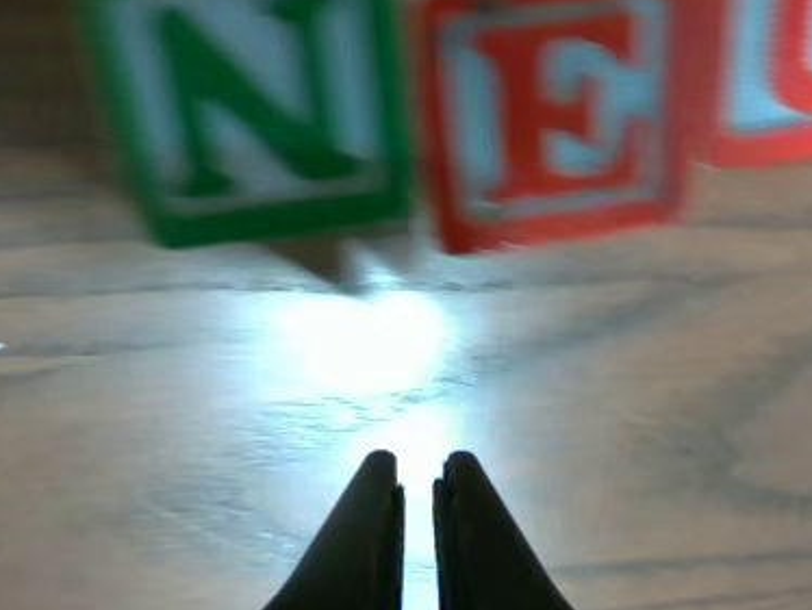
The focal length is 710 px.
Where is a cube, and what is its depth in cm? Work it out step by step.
Position in the image: (242, 20)
Opposite edges: (105, 101), (401, 67)
Size in pixels = sqrt((401 - 105)**2 + (101 - 67)**2) = 298 px
True size ~ 2.8 cm
Depth = focal length * true size / size in pixels = 710 * 2.8 / 298 = 6.7 cm
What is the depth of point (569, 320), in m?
0.123
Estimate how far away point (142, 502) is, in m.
0.129
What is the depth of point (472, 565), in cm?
6.6
